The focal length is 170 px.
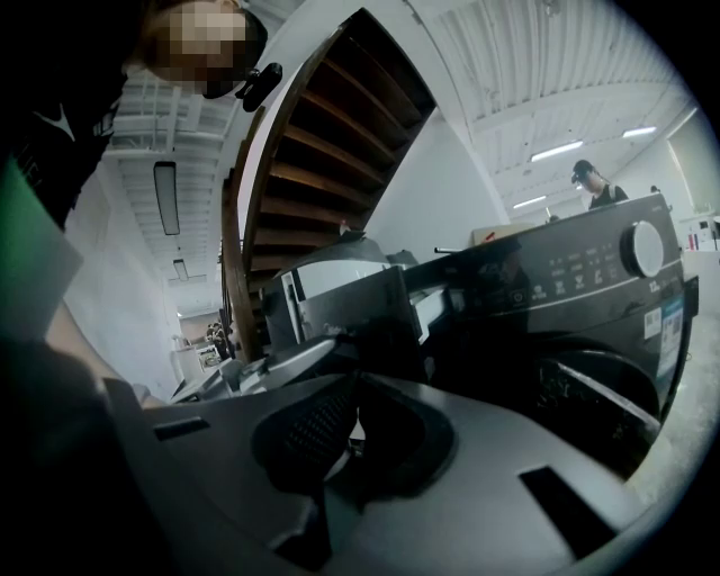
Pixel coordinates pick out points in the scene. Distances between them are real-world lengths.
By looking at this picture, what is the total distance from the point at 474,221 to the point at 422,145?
3.237 ft

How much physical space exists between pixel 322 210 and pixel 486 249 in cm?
161.6

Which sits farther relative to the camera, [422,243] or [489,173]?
[489,173]

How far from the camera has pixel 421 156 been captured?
58.50 inches

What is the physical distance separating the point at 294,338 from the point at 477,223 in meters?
1.752

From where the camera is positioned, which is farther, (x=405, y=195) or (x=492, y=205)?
(x=405, y=195)

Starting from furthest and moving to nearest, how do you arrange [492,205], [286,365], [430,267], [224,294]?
[224,294], [492,205], [430,267], [286,365]

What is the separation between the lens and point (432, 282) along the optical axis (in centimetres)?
24.1

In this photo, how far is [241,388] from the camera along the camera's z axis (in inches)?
4.77

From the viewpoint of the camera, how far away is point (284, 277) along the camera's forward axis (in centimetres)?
72.2

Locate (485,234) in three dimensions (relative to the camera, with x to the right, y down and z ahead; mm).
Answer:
(1092, -478, 1278)

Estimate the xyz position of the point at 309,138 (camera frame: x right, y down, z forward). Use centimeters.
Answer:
(-37.9, -108.1, 96.3)

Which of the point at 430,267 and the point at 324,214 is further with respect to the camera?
the point at 324,214

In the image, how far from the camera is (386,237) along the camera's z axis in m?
1.898

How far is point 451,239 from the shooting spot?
152.7 cm

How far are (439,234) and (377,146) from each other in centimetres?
104.6

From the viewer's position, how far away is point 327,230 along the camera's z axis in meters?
1.767

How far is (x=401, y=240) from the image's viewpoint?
1.813m

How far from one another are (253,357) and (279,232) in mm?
1126

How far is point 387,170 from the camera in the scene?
5.490ft

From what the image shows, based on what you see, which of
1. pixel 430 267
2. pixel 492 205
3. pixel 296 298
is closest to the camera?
pixel 430 267

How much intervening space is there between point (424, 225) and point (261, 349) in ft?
6.445

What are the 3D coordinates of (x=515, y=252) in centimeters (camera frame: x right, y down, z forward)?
(18.6, -4.3, 16.2)
